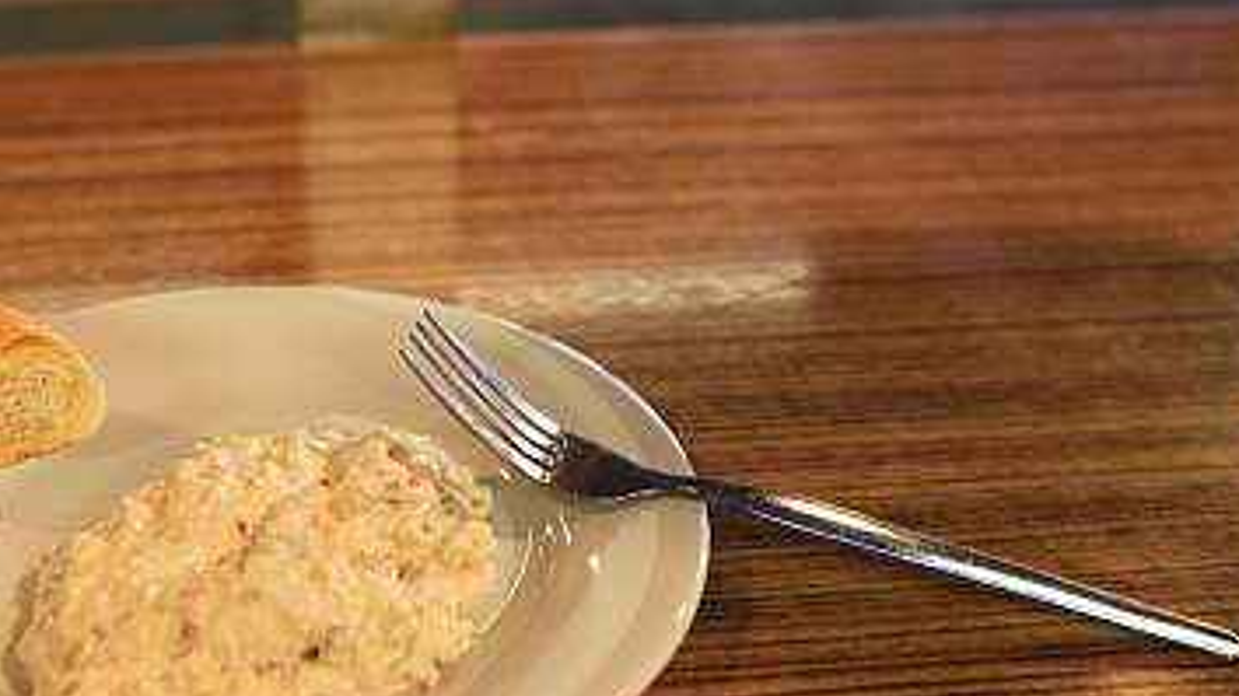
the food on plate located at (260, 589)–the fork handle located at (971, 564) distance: 15.1 cm.
